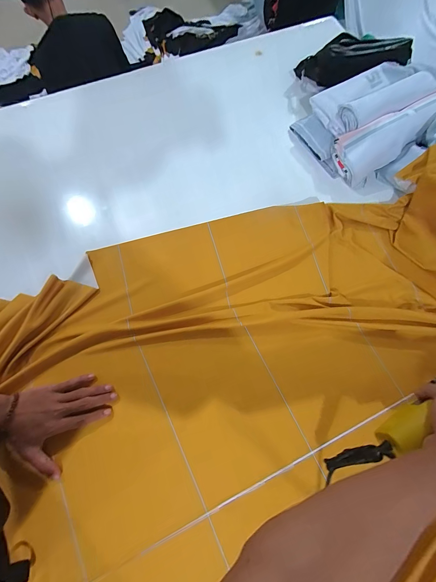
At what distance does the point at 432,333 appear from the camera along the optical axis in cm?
51.6

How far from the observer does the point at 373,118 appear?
0.578 meters

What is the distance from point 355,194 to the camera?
2.069ft

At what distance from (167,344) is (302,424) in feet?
0.912

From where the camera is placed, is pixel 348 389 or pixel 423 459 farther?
pixel 348 389

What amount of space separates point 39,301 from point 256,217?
1.551 ft

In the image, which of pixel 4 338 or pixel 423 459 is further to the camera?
pixel 4 338

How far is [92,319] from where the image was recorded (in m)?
0.518

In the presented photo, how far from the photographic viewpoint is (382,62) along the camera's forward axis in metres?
0.625

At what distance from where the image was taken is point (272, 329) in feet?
1.685

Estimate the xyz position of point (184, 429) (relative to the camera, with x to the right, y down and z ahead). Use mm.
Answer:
(-58, 243, 470)

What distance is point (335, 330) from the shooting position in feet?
1.698

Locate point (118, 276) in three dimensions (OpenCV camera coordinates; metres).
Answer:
(-0.205, -0.029, 0.551)

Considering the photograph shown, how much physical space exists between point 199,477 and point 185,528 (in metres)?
0.071

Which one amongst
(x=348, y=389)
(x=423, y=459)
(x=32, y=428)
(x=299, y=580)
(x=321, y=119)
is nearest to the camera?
(x=299, y=580)

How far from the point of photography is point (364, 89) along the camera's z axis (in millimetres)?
610

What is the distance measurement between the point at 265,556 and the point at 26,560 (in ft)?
1.315

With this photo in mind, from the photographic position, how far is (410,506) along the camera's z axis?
274 millimetres

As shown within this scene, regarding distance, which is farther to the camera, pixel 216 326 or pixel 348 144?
pixel 348 144

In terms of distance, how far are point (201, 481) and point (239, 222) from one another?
19.40 inches

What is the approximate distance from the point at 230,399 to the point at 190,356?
10.6 cm

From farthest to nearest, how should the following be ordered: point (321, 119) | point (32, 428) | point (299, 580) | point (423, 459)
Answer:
point (321, 119) > point (32, 428) > point (423, 459) > point (299, 580)

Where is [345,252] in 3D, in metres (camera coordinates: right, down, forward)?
(0.272, -0.081, 0.573)
